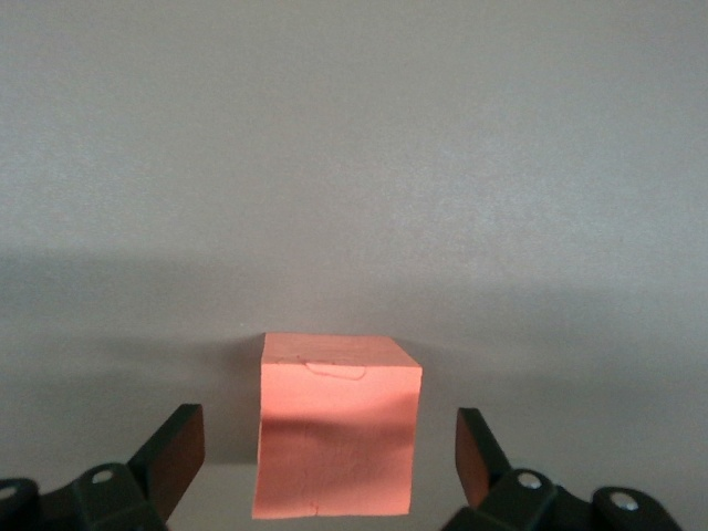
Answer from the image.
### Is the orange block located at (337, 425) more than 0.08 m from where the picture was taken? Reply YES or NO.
YES

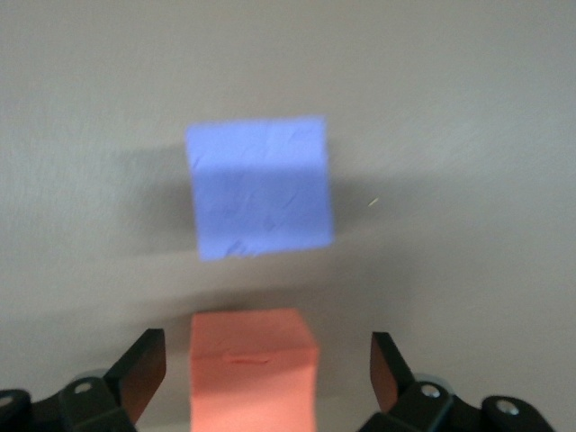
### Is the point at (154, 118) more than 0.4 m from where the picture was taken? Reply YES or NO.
NO

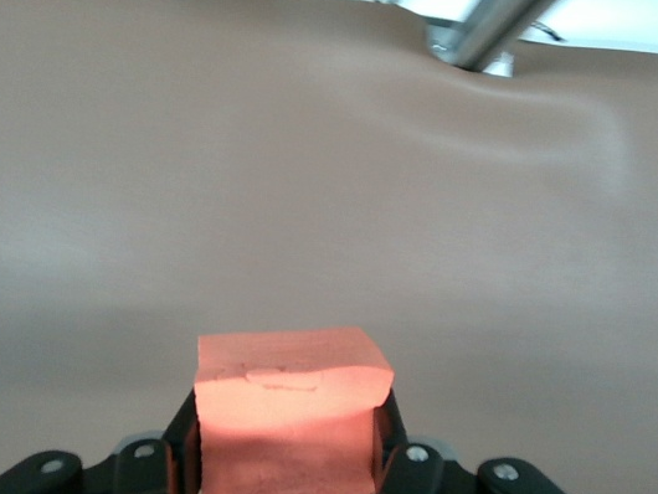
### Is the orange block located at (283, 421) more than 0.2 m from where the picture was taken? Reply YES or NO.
NO

